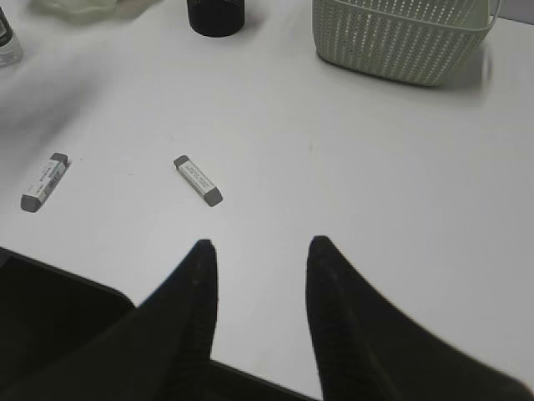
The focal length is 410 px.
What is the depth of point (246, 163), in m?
0.41
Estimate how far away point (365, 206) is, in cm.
38.7
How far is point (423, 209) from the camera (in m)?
0.39
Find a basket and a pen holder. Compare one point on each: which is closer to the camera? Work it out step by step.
Basket: at (401, 34), depth ≈ 43.8 cm
Pen holder: at (214, 14), depth ≈ 51.0 cm
Compare the depths: 43.8 < 51.0
Closer: basket
